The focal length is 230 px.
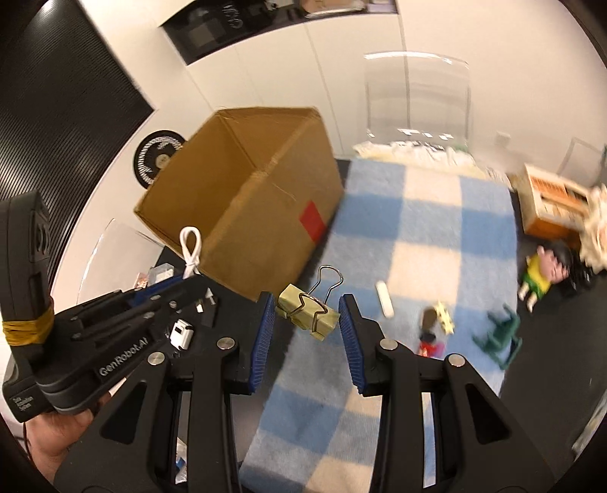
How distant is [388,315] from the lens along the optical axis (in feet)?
1.139

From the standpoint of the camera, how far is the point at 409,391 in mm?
51

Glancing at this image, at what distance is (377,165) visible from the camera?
50.2 centimetres

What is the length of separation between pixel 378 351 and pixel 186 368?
66 millimetres

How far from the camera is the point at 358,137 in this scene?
1.275 metres

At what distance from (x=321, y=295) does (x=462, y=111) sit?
0.946 meters

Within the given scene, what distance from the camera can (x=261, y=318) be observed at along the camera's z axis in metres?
0.090

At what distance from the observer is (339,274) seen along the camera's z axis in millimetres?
412

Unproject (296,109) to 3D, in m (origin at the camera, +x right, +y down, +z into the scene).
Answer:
(-0.012, -0.216, 0.343)

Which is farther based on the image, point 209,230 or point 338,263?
point 209,230

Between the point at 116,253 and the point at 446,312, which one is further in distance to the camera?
the point at 116,253

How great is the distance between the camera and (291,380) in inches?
13.65

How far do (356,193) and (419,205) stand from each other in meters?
0.135

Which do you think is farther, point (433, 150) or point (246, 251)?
point (433, 150)

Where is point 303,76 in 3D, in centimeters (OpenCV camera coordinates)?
(-0.3, -84.9, 100.2)

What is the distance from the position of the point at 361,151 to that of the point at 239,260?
2.588ft

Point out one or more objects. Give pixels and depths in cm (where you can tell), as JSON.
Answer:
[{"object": "yellow-green binder clip", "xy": [308, 314], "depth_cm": 11.9}, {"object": "box", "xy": [247, 228], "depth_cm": 27.5}, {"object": "green toy chair", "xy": [499, 336]}]

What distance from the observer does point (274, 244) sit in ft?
1.094
